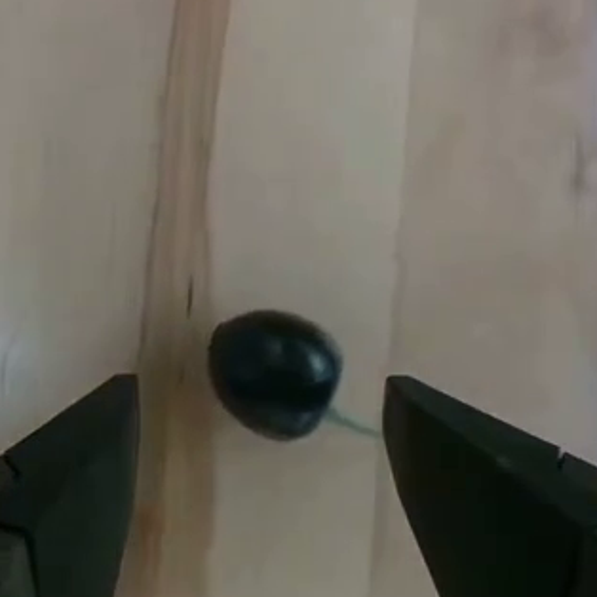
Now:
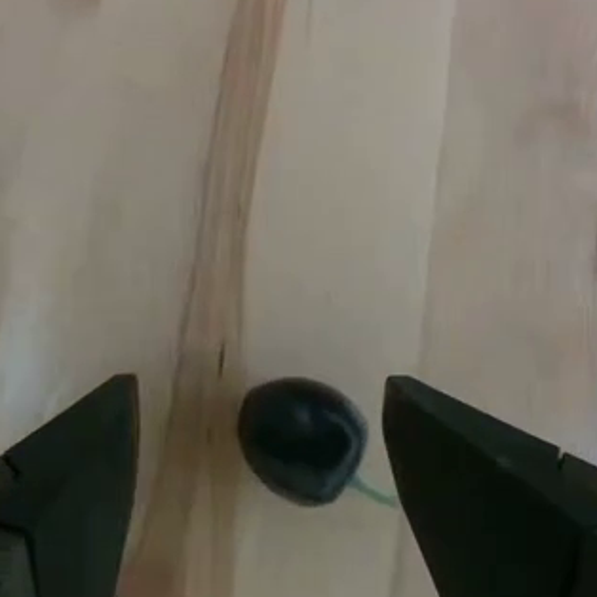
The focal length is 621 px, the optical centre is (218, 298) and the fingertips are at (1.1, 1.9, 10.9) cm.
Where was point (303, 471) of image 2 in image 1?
[277, 406]
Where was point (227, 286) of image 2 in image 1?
[191, 224]
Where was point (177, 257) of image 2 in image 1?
[138, 192]
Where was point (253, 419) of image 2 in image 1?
[224, 356]
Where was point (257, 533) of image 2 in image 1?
[233, 472]
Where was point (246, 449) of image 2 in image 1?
[218, 387]
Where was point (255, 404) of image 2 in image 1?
[225, 340]
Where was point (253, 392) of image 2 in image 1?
[223, 327]
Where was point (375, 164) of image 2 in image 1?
[342, 85]
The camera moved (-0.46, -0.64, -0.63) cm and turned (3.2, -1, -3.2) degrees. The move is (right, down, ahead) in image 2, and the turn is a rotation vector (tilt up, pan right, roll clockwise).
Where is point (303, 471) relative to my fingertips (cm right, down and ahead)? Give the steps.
In image 1: (277, 406)
Lens distortion: small
With the camera's turn undone = (277, 406) rotated by (-3.2, 1, 3.2) degrees = (282, 446)
Disparity in y = 446 - 471 = -25 px
Pixels from centre = 446 - 298 = 148 px
Depth = (focal length × move down - pixels from centre × move ahead) / disparity = (621 × (-0.64) - 148 × (-0.63)) / (-25) = (-397.44 - (-93.24)) / (-25) = -304.2 / (-25) = 12.2 cm
Right of the camera = (x - centre x) × depth / focal length = (303 - 218) × 12.2 / 621 = 1.7 cm
Down from the camera = (y - centre y) × depth / focal length = (471 - 298) × 12.2 / 621 = 3.4 cm
From the fingertips = (right, down, depth) - fingertips = (1.7, 3.4, 12.2) - (1.1, 1.9, 10.9) = (0.6, 1.5, 1.3) cm
Between the fingers? no
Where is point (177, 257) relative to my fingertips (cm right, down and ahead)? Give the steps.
In image 1: (138, 192)
Lens distortion: small
With the camera's turn undone = (138, 192) rotated by (-3.2, 1, 3.2) degrees = (155, 224)
Disparity in y = 224 - 257 = -33 px
Pixels from centre = 224 - 298 = -74 px
Depth = (focal length × move down - pixels from centre × move ahead) / disparity = (621 × (-0.64) - (-74) × (-0.63)) / (-33) = (-397.44 - 46.62) / (-33) = -444.06 / (-33) = 13.5 cm
Right of the camera = (x - centre x) × depth / focal length = (177 - 218) × 13.5 / 621 = -0.9 cm
Down from the camera = (y - centre y) × depth / focal length = (257 - 298) × 13.5 / 621 = -0.9 cm
From the fingertips = (right, down, depth) - fingertips = (-0.9, -0.9, 13.5) - (1.1, 1.9, 10.9) = (-2.0, -2.8, 2.6) cm
Between the fingers? no
